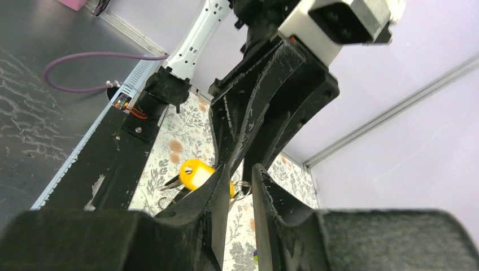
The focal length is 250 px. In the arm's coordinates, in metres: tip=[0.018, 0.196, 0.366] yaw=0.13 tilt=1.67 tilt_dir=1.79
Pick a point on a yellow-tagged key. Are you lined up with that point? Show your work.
Yellow-tagged key: at (196, 171)
Spot straight below the gripper: below the picture
Gap right in the picture: about -0.011 m
Gap up in the picture: about 0.013 m
Picture right, in the arm's axes = (cos(yaw), sin(yaw)) = (cos(0.13), sin(0.13)) = (0.992, 0.130)
Picture up, in the arm's axes = (-sin(yaw), cos(yaw)) = (-0.130, 0.992)
Move = gap right * picture right + gap up * picture up = -0.011 * (0.992, 0.130) + 0.013 * (-0.130, 0.992) = (-0.013, 0.011) m
New position = tip + move = (0.018, 0.196) + (-0.013, 0.011) = (0.005, 0.207) m
Length of the move = sqrt((-0.013)^2 + 0.011^2) = 0.017 m
Lined up (within 0.02 m)? 0.017 < 0.02, so yes
